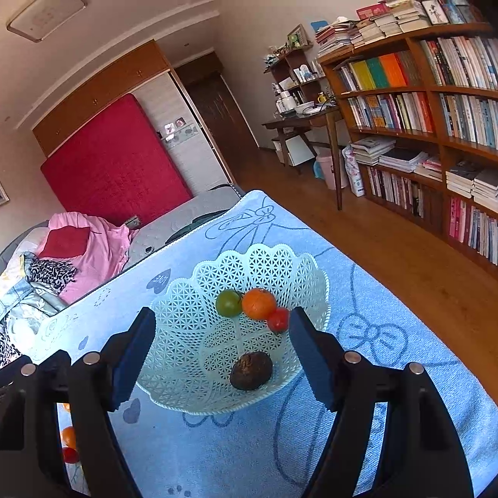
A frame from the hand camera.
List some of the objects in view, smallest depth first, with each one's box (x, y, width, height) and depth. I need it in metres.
- dark brown round fruit: [230, 351, 43, 40]; 0.181 m
- red tomato: [267, 307, 23, 27]; 0.225 m
- light blue plastic basket: [138, 244, 192, 171]; 0.246 m
- orange fruit: [242, 288, 35, 33]; 0.248 m
- green fruit: [215, 289, 27, 29]; 0.276 m
- wooden desk: [263, 106, 79, 104]; 1.316 m
- pink blanket: [49, 212, 88, 92]; 1.711 m
- red mattress: [41, 94, 151, 131]; 2.821 m

